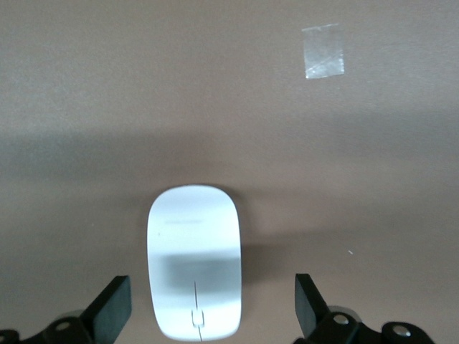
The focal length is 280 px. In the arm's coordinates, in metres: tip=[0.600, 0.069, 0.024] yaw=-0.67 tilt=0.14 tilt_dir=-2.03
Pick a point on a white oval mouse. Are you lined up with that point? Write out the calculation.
White oval mouse: pixel (193, 238)
Going straight down, the gripper lands at: (215, 263)
Offset right in the picture ≈ -0.013 m
Offset up in the picture ≈ 0.018 m
Picture right, in the arm's axes = (cos(yaw), sin(yaw)) = (cos(-0.67), sin(-0.67)) = (0.784, -0.621)
Picture up, in the arm's axes = (-sin(yaw), cos(yaw)) = (0.621, 0.784)
Move = offset right * picture right + offset up * picture up = -0.013 * (0.784, -0.621) + 0.018 * (0.621, 0.784) = (0.001, 0.022) m
Target = tip + move = (0.600, 0.069) + (0.001, 0.022) = (0.601, 0.091) m
Distance to move = sqrt(0.001^2 + 0.022^2) = 0.022 m
Lined up (within 0.02 m)? 0.022 >= 0.02, so no
